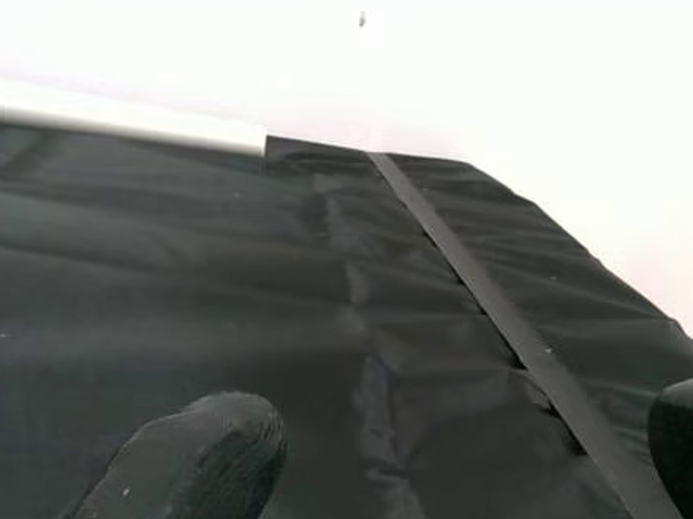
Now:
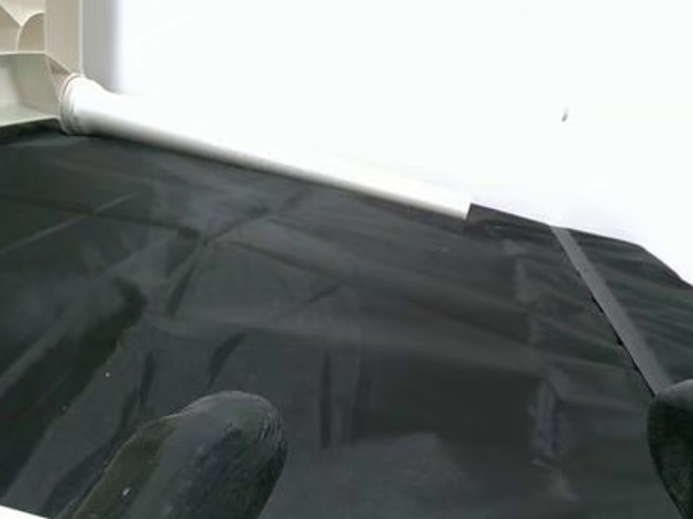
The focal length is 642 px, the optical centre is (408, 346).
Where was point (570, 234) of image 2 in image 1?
[390, 160]
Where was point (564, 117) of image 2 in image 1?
[359, 21]
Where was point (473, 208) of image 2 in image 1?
[271, 140]
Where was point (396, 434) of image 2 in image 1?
hidden
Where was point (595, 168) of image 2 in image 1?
[406, 79]
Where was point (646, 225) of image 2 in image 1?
[470, 139]
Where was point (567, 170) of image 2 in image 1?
[374, 84]
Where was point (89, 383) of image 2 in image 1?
out of view
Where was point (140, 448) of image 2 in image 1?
on the gripper
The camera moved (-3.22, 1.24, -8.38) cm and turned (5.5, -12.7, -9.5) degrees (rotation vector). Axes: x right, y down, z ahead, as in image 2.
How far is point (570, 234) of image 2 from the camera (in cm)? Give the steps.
In image 1: (390, 160)
Lens distortion: small
With the camera's turn undone = (390, 160) rotated by (-5.5, 12.7, 9.5) degrees = (558, 233)
Shift in x = 558 - 570 = -12 px
Pixels from centre = 558 - 408 = 150 px
Depth = (focal length * move right - pixels from centre * move ahead) / shift = (642 * (-3.22) - 150 * (-8.38)) / (-12) = (-2067.24 - (-1257)) / (-12) = -810.24 / (-12) = 67.5 cm
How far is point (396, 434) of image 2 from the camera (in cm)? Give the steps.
In image 1: hidden, so can't triangulate
Depth by eye ~ 28.0 cm
